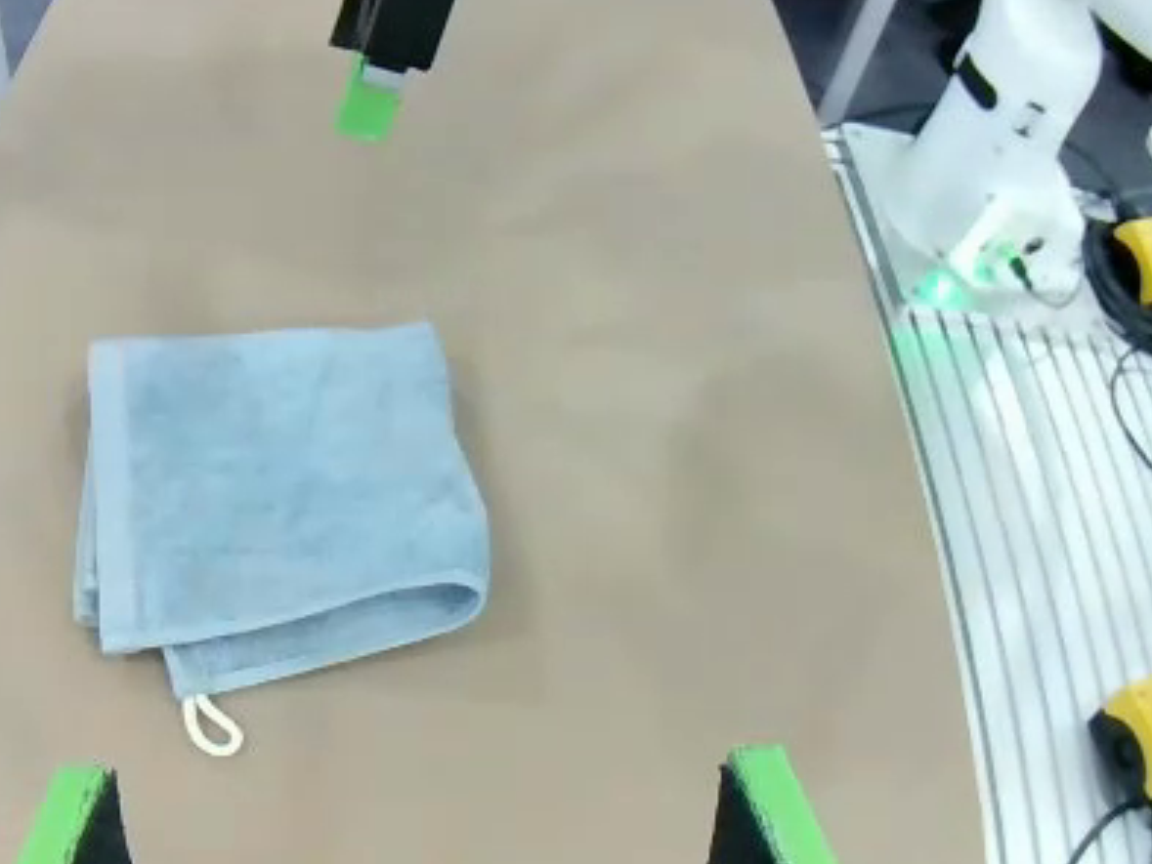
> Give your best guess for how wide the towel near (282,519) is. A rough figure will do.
~20 cm.
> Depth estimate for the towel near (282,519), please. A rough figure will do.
~52 cm.
